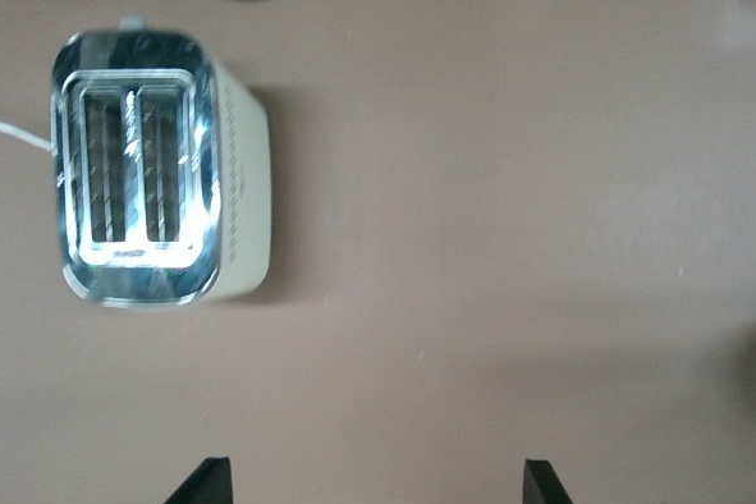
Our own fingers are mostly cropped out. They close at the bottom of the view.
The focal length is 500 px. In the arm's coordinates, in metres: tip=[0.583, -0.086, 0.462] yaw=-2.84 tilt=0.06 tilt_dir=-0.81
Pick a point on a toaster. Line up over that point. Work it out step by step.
Toaster: at (161, 149)
Going straight down, the gripper lands at: (411, 340)
Error right in the picture ≈ -0.230 m
Error up in the picture ≈ 0.203 m
Picture right, in the arm's axes = (cos(yaw), sin(yaw)) = (cos(-2.84), sin(-2.84)) = (-0.955, -0.297)
Picture up, in the arm's axes = (-sin(yaw), cos(yaw)) = (0.297, -0.955)
Move = error right * picture right + error up * picture up = -0.230 * (-0.955, -0.297) + 0.203 * (0.297, -0.955) = (0.280, -0.126) m
New position = tip + move = (0.583, -0.086) + (0.280, -0.126) = (0.863, -0.212) m
Length of the move = sqrt(0.280^2 + (-0.126)^2) = 0.307 m
Lined up before the move (within 0.02 m)? 0.307 >= 0.02, so no
